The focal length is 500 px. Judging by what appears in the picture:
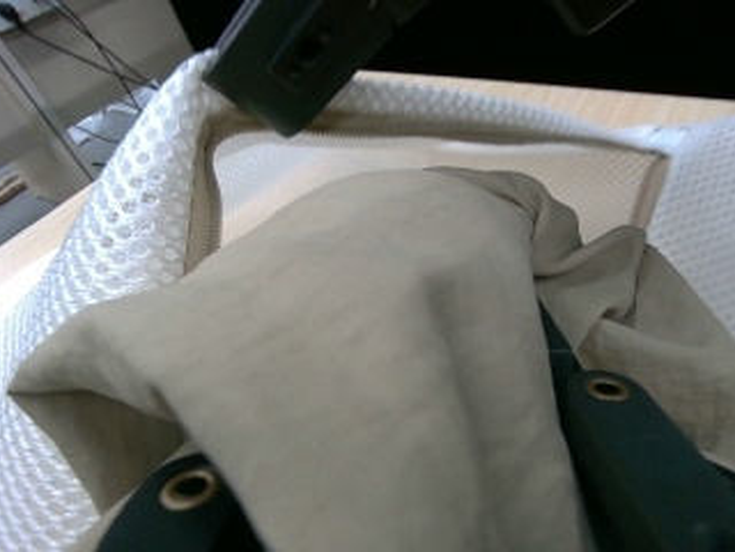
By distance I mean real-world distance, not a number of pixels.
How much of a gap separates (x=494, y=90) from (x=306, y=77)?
1.242 feet

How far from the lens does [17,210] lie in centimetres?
192.6

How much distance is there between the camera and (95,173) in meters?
1.584

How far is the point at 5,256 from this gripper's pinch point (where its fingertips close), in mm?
456

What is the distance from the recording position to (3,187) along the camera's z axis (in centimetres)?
201.4

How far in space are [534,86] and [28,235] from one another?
46.3 cm

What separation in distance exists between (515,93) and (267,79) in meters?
0.378

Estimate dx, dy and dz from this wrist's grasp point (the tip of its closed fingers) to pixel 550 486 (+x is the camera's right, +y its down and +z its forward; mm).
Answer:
(3, 20, -50)

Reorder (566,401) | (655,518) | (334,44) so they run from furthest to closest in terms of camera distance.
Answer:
1. (334,44)
2. (566,401)
3. (655,518)

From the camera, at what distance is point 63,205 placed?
481 mm

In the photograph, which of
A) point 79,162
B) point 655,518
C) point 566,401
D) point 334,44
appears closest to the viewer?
point 655,518

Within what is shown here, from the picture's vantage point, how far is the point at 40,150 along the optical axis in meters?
1.501

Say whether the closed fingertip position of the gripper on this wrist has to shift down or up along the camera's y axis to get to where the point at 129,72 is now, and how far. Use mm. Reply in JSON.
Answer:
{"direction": "up", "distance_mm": 624}

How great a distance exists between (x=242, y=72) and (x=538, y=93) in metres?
0.381

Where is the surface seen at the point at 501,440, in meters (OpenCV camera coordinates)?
(0.018, 0.022, 0.065)

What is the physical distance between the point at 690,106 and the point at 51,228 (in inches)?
21.29

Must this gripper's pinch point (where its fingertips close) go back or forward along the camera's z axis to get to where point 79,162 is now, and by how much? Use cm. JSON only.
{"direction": "forward", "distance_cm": 142.9}

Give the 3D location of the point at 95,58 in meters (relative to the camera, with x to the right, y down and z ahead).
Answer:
(-0.766, -0.616, 1.471)

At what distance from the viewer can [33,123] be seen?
4.693 ft

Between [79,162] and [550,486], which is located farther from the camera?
[79,162]

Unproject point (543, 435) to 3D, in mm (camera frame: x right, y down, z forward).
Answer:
(24, 21, 65)

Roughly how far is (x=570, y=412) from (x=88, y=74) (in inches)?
68.47

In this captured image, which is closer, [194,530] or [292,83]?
[194,530]

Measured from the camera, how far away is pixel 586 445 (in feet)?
0.200

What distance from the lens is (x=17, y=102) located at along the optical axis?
138.1 cm

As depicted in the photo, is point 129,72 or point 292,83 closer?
point 292,83

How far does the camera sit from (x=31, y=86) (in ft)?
4.518
